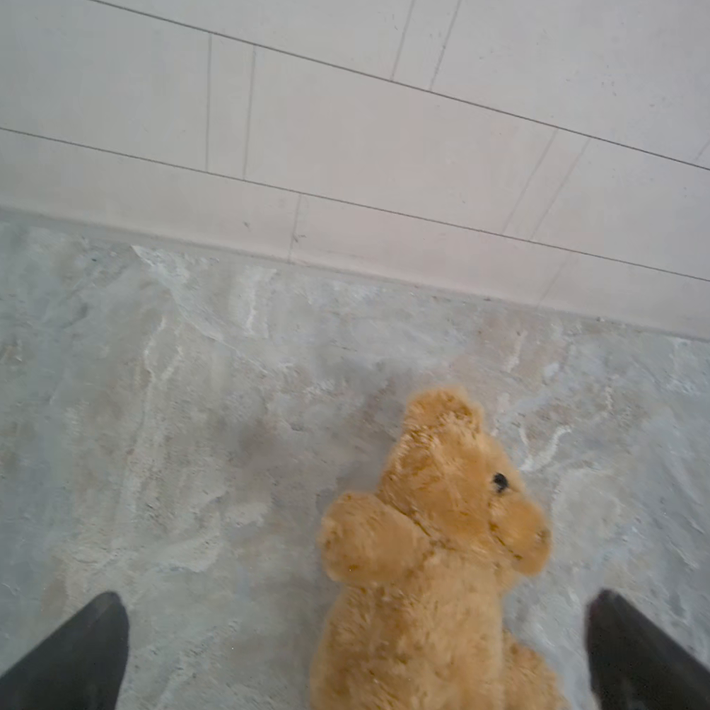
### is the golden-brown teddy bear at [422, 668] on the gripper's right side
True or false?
true

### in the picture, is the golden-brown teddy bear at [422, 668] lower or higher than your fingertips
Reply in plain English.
In the picture, the golden-brown teddy bear at [422, 668] appears lower than the fingertips.

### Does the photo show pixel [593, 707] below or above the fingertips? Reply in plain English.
In the photo, pixel [593, 707] is below the fingertips.

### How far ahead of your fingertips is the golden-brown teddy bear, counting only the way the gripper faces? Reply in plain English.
Approximately 8.0 cm.

